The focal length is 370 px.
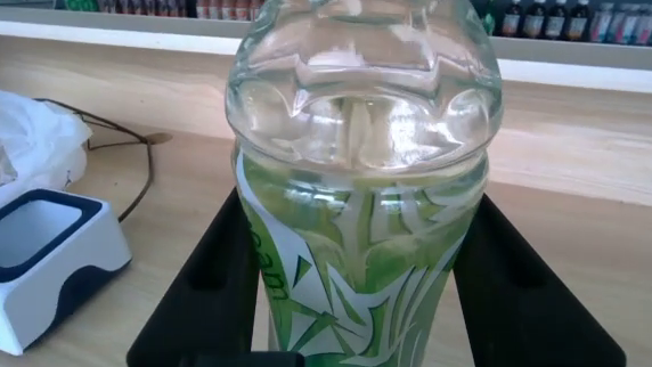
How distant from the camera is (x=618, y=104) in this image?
15.88 inches

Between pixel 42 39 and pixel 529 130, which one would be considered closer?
pixel 529 130

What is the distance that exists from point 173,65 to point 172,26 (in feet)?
0.345

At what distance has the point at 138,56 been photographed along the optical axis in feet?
1.974

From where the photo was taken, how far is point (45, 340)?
0.954ft

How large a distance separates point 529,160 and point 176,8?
2.013 metres

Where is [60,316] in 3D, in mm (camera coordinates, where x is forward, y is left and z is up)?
(293, 210, -105)

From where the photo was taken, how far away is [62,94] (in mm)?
697

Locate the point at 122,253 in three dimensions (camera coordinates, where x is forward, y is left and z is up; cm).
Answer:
(34.5, 18.9, -6.5)

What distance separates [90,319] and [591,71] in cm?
46.8

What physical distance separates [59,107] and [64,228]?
0.937 ft

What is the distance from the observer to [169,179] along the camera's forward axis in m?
0.508

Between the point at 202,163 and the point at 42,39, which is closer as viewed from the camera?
the point at 202,163

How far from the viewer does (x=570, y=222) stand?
42.9 centimetres

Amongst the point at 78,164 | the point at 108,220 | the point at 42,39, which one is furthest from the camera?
the point at 42,39

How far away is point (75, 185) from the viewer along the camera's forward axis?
19.22 inches

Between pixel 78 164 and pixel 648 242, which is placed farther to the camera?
pixel 78 164

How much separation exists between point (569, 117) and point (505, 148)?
0.074 meters

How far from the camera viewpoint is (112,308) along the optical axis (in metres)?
0.320

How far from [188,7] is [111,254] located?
2.028 metres

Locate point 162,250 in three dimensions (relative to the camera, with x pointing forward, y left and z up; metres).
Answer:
(0.384, 0.169, -0.069)

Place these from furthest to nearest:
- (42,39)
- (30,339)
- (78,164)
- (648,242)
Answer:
(42,39), (78,164), (648,242), (30,339)

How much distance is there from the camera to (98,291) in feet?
1.098
